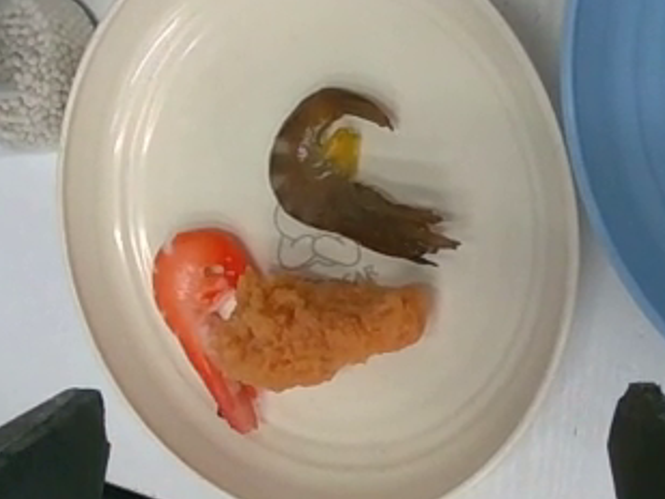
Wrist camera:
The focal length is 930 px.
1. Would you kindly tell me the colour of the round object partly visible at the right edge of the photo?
It is blue.
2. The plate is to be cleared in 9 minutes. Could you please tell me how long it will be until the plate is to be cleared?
The plate is to be cleared in 9 minutes.
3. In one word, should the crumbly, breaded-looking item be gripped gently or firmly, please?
Gently
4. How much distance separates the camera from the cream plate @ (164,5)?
12.6 in
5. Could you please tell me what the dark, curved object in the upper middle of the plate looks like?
A dark brown shrimp
